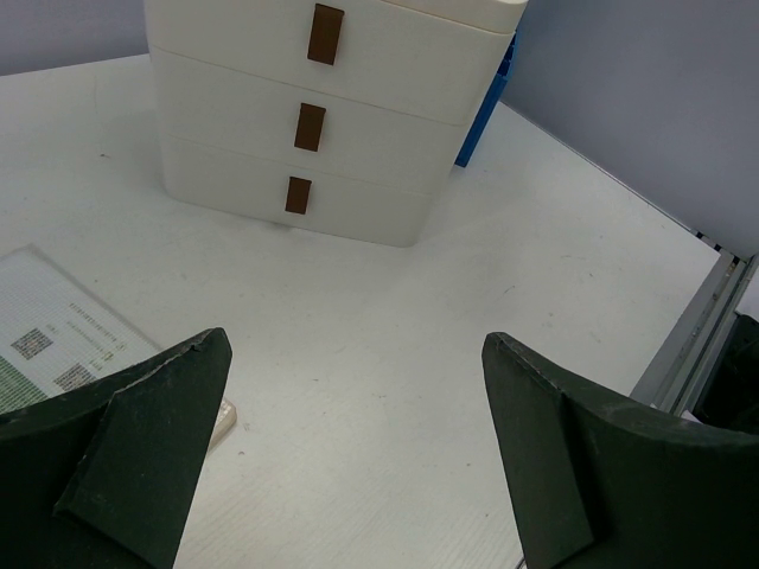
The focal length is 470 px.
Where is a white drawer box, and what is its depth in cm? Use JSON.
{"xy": [215, 106], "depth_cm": 38.0}
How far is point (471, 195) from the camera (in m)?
0.593
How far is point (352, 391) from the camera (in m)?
0.385
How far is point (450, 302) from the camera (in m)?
0.471
